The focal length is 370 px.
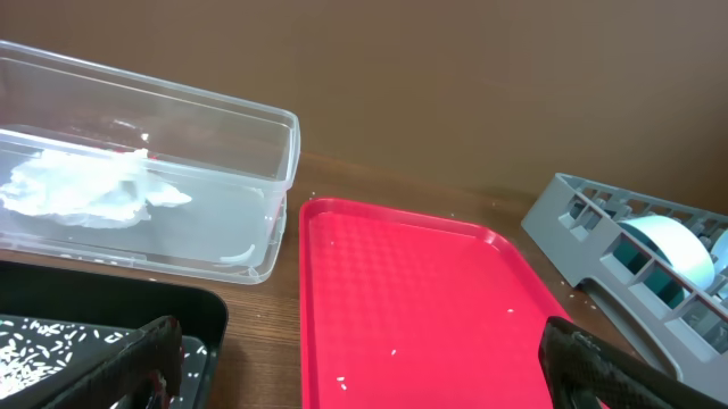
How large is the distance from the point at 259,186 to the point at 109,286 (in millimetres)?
120

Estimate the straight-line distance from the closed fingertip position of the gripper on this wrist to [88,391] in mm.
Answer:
57

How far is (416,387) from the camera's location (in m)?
0.289

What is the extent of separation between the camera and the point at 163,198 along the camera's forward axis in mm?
283

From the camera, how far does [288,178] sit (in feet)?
0.969

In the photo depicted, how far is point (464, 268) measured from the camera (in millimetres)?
454

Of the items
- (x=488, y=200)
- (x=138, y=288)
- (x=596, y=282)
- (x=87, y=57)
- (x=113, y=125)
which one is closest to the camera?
(x=138, y=288)

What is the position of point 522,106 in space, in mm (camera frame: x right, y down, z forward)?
(261, -165, 608)

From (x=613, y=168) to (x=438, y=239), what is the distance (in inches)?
17.20

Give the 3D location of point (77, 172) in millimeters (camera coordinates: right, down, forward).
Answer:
(-206, -24, 262)

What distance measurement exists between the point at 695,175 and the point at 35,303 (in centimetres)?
100.1

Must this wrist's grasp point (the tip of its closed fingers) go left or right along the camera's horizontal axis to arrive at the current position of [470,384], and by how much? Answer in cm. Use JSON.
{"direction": "right", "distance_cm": 8.9}

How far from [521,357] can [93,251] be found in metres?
0.395

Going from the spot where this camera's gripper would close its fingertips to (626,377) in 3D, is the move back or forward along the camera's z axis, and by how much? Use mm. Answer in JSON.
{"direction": "back", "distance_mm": 30}

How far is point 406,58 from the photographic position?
0.550 m

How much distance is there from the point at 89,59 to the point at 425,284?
1.790ft

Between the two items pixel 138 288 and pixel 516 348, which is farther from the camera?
pixel 516 348

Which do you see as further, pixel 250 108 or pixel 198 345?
pixel 250 108

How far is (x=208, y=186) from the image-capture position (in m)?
0.278

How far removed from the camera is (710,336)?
35.4 cm

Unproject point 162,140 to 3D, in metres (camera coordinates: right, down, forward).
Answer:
(-0.236, -0.076, 0.427)

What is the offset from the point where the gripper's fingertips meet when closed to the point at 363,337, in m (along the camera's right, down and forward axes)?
(0.000, 0.080, 0.220)

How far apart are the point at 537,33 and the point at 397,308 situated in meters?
0.465

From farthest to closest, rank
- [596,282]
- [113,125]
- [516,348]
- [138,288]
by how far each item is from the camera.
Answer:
1. [596,282]
2. [113,125]
3. [516,348]
4. [138,288]

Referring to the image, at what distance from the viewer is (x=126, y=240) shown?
0.305 meters

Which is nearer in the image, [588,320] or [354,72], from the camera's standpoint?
[588,320]

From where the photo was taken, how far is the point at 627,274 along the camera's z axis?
1.441 feet
